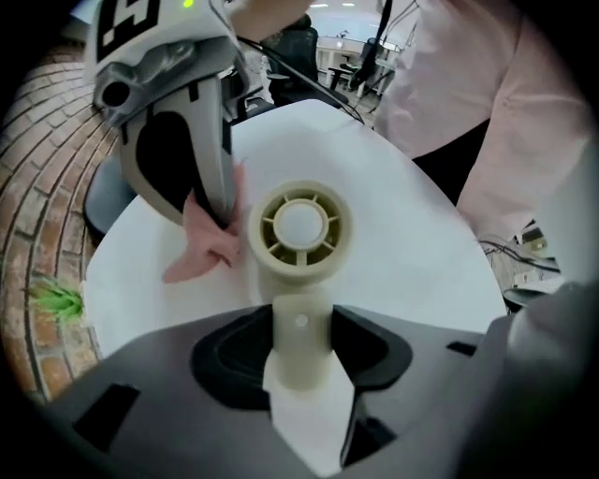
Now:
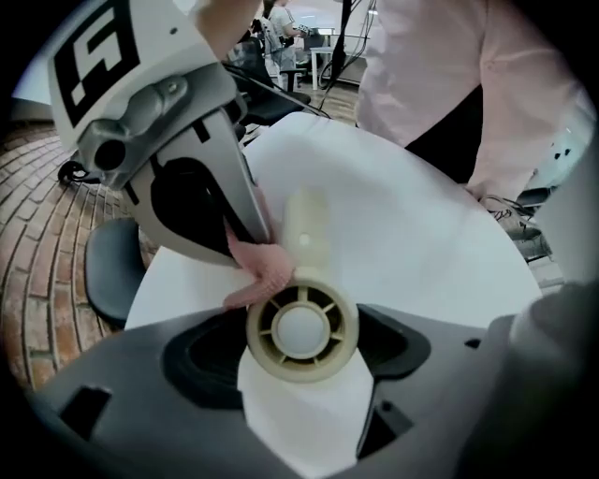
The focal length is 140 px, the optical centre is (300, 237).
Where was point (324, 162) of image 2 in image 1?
[317, 140]
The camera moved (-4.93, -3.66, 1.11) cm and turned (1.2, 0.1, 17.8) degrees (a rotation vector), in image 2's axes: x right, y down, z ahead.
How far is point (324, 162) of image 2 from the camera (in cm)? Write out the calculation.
Same point in image 1: (317, 140)
Lens distortion: too large to triangulate
Estimated depth: about 16.7 cm
